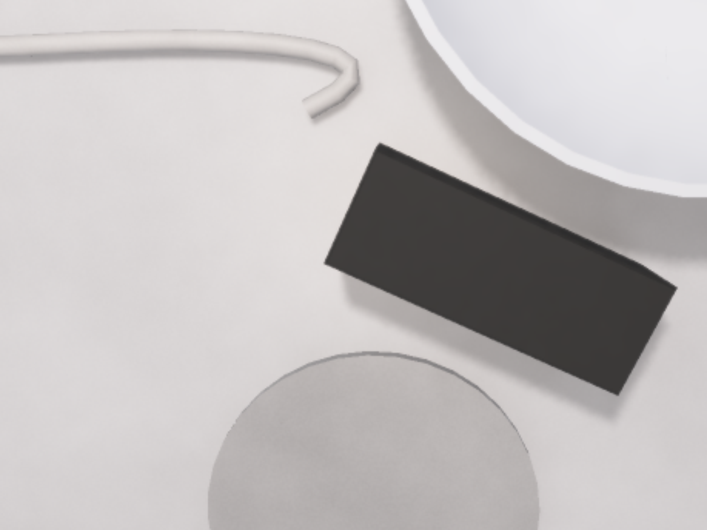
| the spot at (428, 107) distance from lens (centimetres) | 20.7 |
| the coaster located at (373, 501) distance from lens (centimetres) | 22.7 |
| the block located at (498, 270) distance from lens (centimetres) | 18.4 |
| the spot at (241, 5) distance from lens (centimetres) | 20.5 |
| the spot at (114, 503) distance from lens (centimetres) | 23.7 |
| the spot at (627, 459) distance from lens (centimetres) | 22.4 |
